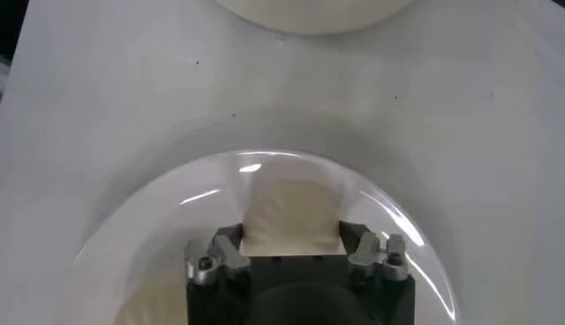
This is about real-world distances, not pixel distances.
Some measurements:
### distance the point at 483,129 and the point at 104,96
0.35 m

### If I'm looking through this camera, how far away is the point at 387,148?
0.27 m

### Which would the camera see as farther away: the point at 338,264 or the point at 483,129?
The point at 483,129

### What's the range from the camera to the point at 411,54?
0.28 m

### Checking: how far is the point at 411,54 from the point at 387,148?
0.10 m

